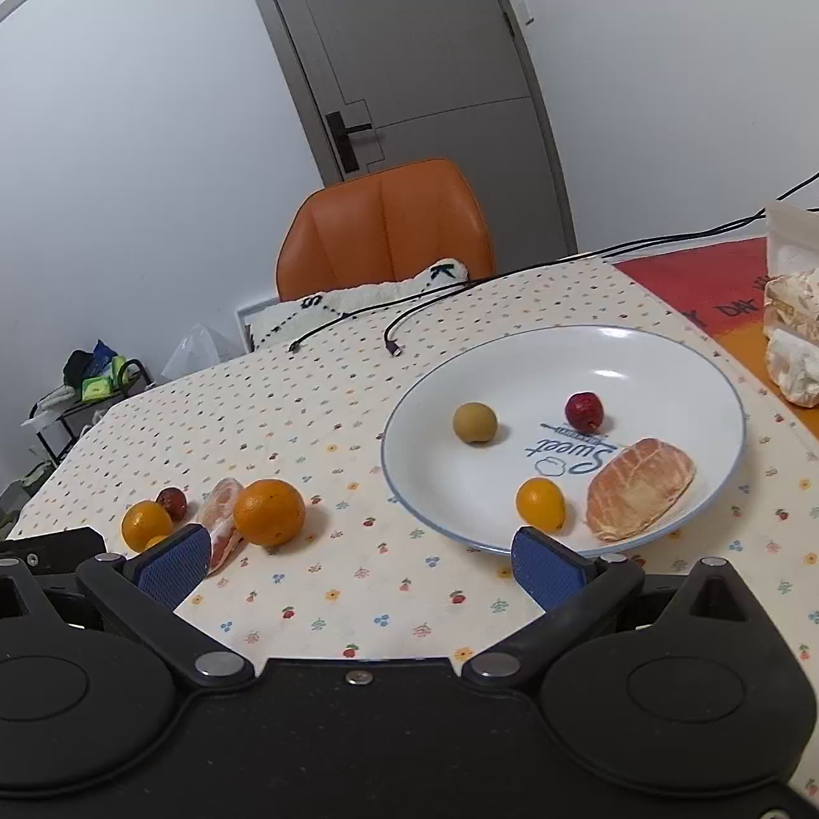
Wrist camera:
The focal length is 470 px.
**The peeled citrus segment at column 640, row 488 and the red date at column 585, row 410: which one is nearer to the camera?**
Going with the peeled citrus segment.

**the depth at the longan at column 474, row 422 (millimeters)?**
Close to 279 millimeters.

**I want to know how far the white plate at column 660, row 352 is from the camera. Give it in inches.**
Roughly 10.1 inches.

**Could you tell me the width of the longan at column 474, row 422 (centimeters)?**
Probably around 2.9 centimeters.

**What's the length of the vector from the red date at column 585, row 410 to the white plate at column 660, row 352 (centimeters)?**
~7.2 centimeters

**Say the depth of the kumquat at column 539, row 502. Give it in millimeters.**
211 millimeters from the camera.

